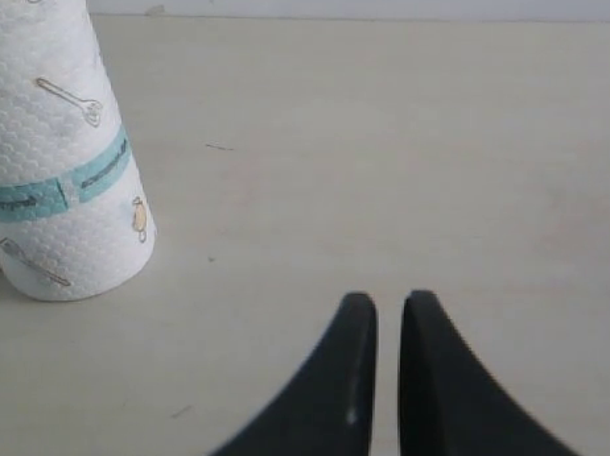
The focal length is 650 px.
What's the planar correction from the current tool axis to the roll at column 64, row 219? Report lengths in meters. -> left by 0.161; down by 0.066
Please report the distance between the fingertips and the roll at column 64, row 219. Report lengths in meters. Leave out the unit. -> 0.261
